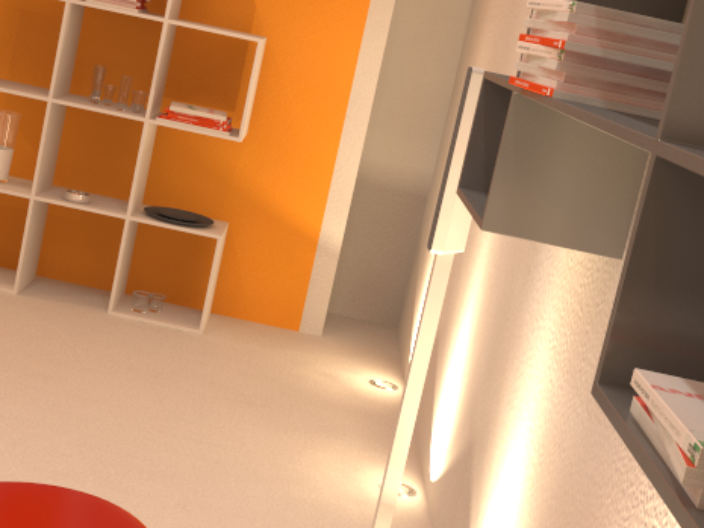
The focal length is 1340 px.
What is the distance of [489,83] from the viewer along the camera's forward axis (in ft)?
9.21

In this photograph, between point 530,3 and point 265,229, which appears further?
point 265,229

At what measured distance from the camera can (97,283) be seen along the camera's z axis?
5.79m

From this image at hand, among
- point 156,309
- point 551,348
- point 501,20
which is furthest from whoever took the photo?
point 156,309

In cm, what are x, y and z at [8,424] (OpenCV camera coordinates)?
(-102, 47, 393)

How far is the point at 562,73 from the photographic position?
2.00m

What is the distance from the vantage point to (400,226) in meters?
6.26

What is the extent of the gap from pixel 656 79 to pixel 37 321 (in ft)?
11.5

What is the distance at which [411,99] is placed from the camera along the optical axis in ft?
20.2

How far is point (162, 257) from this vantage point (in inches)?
227

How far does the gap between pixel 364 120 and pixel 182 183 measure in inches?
32.3

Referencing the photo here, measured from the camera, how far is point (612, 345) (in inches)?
53.5

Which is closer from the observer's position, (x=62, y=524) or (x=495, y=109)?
(x=62, y=524)

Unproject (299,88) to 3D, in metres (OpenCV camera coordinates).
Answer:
(-0.22, -0.74, 5.64)

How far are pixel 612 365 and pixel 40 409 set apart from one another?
304cm

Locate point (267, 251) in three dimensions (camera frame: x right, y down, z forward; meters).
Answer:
(-0.37, -0.05, 5.77)

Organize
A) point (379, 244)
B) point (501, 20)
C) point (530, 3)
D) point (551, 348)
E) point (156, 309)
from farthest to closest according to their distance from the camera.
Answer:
point (379, 244) → point (156, 309) → point (501, 20) → point (551, 348) → point (530, 3)

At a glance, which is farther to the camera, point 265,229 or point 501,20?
point 265,229

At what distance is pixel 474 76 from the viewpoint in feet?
10.3

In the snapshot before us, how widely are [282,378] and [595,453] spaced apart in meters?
2.84

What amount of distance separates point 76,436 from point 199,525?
62 cm

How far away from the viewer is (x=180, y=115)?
5264 mm

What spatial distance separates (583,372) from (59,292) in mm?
3482
